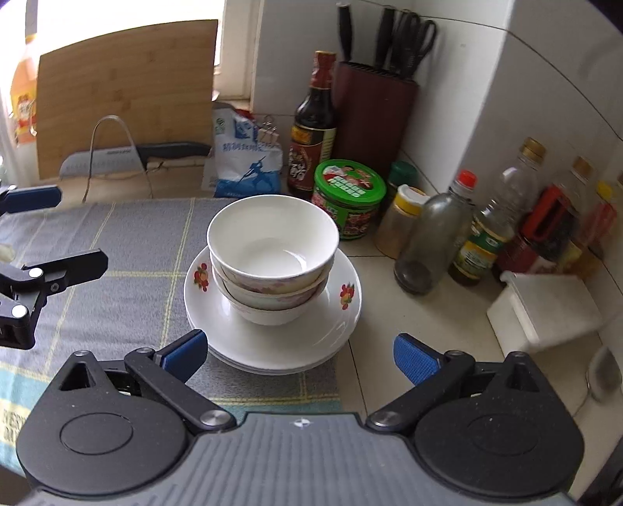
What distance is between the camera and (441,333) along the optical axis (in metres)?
0.33

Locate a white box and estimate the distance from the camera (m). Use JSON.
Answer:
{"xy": [545, 308], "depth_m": 0.285}

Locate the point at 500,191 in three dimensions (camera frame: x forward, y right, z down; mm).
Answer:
(298, 253, -95)

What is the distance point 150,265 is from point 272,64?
37.5cm

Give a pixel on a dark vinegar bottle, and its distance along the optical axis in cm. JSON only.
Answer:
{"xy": [312, 129], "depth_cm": 38.9}

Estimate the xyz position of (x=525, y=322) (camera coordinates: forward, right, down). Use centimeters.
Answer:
(27.5, 27.6, 6.9)

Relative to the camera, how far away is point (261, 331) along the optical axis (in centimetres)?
28.5

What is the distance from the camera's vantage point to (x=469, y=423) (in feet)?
0.16

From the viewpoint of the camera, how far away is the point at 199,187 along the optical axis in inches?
18.56

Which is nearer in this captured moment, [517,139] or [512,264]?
[517,139]

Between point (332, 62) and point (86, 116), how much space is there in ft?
1.35

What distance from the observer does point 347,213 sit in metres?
0.38

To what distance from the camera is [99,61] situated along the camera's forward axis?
0.30 m

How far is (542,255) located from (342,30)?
17.67 inches

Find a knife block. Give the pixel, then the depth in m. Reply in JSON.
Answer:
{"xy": [374, 113], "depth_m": 0.386}

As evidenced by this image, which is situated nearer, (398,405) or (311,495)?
(311,495)

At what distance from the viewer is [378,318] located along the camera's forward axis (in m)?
0.33

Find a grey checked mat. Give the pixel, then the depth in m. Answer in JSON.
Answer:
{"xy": [117, 249], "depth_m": 0.348}

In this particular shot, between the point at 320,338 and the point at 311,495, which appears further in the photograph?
the point at 320,338

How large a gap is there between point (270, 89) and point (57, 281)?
463 mm

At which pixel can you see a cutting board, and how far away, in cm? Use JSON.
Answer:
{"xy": [125, 105], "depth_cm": 35.9}

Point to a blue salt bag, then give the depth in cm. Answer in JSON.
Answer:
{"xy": [245, 160], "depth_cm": 43.1}

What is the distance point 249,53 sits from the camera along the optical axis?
45.7cm
